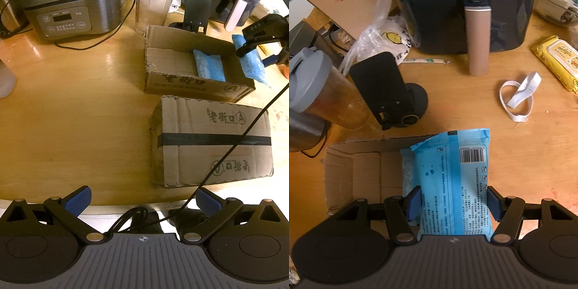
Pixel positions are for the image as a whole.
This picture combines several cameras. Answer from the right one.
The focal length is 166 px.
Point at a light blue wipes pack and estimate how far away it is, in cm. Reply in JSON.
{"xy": [454, 168], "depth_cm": 13.1}
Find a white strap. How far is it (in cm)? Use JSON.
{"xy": [518, 97], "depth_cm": 25.1}
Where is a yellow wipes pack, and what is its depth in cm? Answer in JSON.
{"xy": [563, 62], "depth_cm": 24.3}
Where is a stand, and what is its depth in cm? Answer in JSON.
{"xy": [383, 88], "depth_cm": 19.7}
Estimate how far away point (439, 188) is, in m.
0.129
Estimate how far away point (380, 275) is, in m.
0.035
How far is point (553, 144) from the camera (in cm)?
25.7
